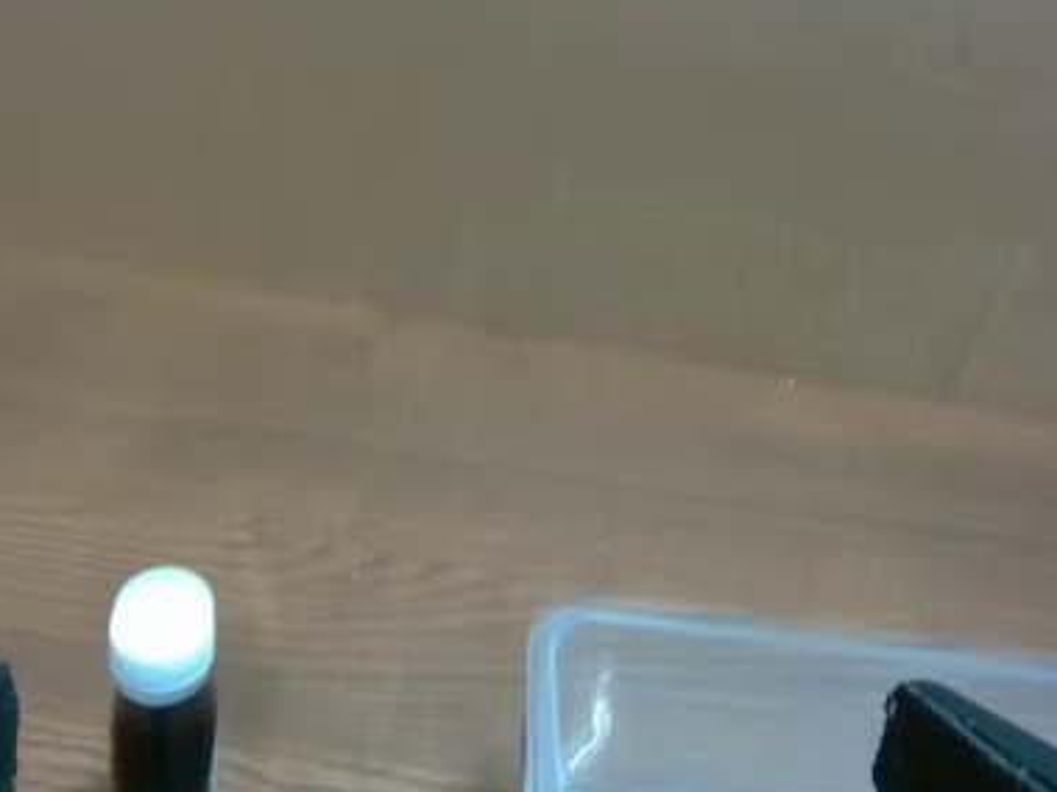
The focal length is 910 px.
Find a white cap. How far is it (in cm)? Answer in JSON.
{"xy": [165, 609], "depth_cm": 26.6}
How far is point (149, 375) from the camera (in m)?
0.55
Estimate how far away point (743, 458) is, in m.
0.57
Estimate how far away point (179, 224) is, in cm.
63.7
